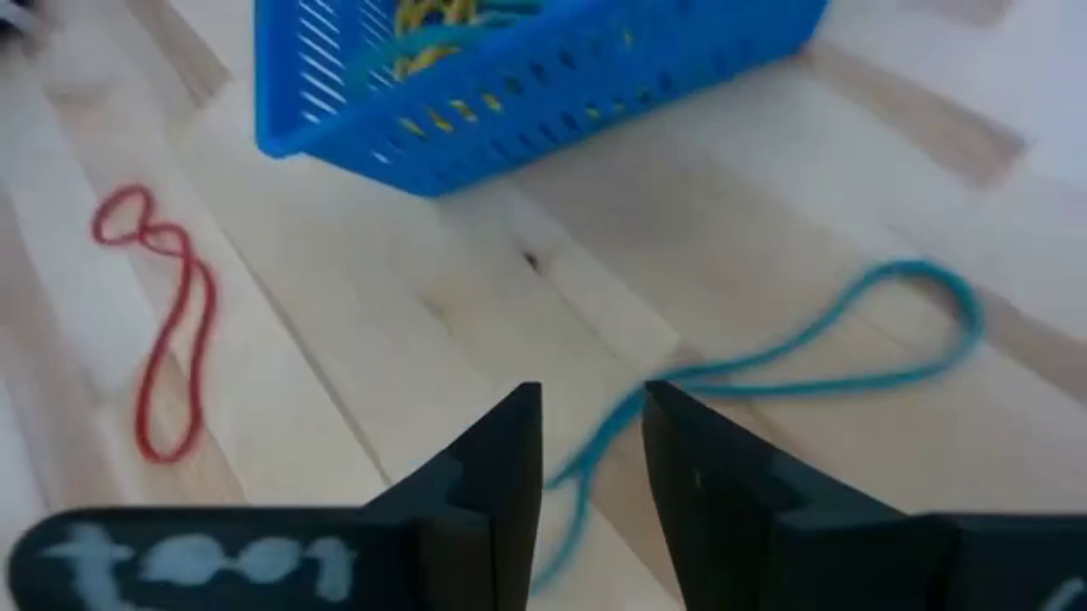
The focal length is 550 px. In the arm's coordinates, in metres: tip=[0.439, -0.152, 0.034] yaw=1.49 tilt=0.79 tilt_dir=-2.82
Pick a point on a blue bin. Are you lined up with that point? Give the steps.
Blue bin: at (508, 77)
Going straight down, the gripper lands at: (639, 431)
Offset right in the image ≈ -0.015 m
Offset up in the image ≈ 0.077 m
Image right, in the arm's axes = (cos(yaw), sin(yaw)) = (cos(1.49), sin(1.49)) = (0.081, 0.997)
Image up, in the arm's axes = (-sin(yaw), cos(yaw)) = (-0.997, 0.081)
Move = offset right * image right + offset up * image up = -0.015 * (0.081, 0.997) + 0.077 * (-0.997, 0.081) = (-0.078, -0.009) m
Target = tip + move = (0.439, -0.152) + (-0.078, -0.009) = (0.361, -0.161) m
Distance to move = sqrt((-0.078)^2 + (-0.009)^2) = 0.079 m
Lined up (within 0.02 m)? 0.079 >= 0.02, so no
